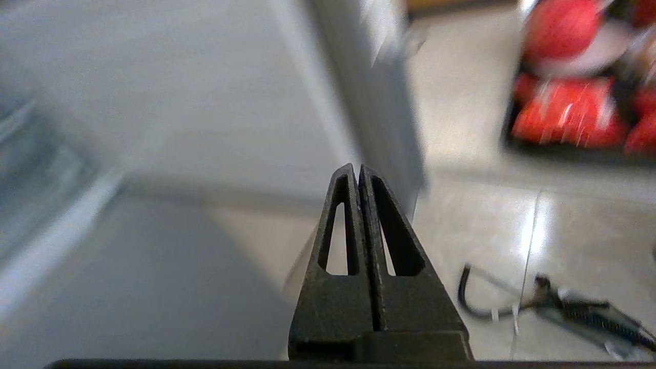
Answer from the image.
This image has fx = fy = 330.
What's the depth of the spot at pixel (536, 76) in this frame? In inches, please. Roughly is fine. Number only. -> 17
